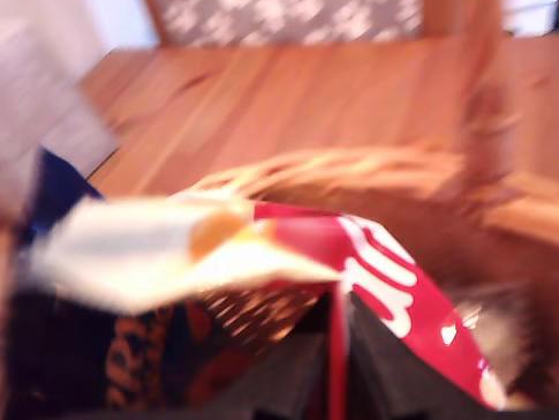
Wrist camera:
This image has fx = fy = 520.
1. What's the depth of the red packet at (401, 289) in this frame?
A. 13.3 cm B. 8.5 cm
A. 13.3 cm
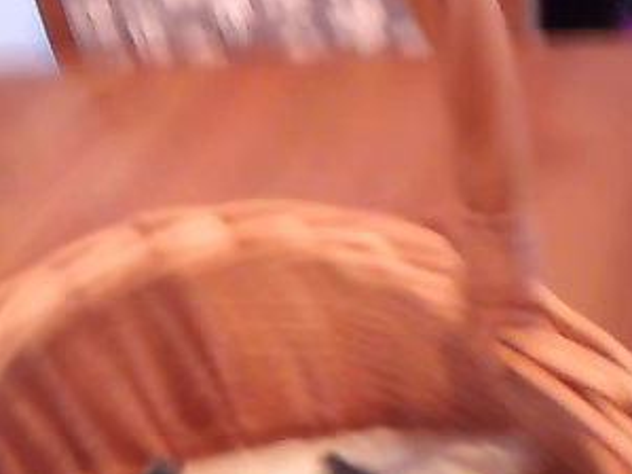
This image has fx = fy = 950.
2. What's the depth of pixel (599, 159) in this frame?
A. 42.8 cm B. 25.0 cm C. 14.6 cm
A. 42.8 cm
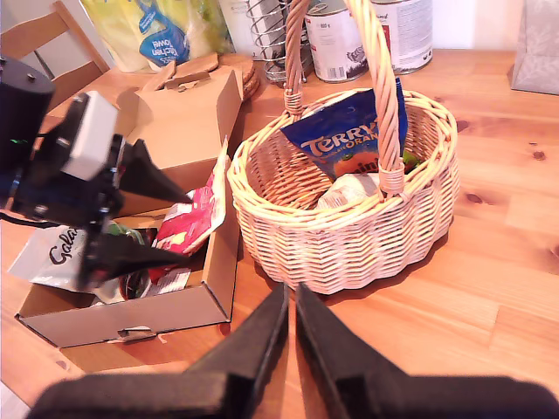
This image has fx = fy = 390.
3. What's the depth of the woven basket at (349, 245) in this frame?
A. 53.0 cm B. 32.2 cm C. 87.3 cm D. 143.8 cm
B. 32.2 cm
